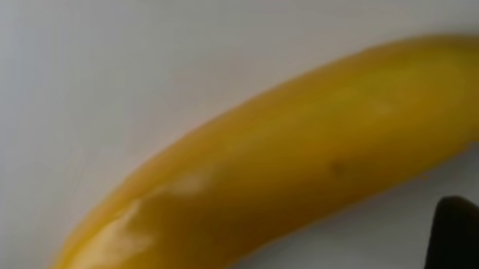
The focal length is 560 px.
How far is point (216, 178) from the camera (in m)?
0.14
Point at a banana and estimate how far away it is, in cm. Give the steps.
Location: (339, 134)
Opposite edges: (232, 111), (294, 229)
Apparent span = √((294 - 232)² + (229 - 111)²) = 133 px
Actual span ≈ 3.3 cm
Depth = focal length × actual span / apparent span = 560 × 3.3 / 133 = 13.9 cm
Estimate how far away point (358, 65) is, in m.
0.13
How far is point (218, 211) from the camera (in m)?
0.14
